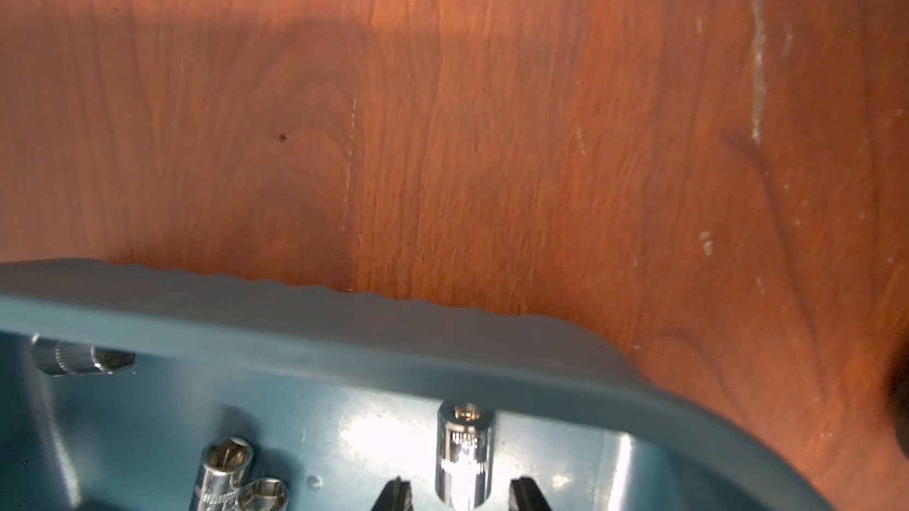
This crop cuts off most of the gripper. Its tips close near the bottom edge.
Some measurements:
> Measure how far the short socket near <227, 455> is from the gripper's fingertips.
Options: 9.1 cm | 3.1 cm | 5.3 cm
9.1 cm
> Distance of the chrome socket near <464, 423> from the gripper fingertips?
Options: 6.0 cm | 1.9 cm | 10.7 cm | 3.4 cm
1.9 cm
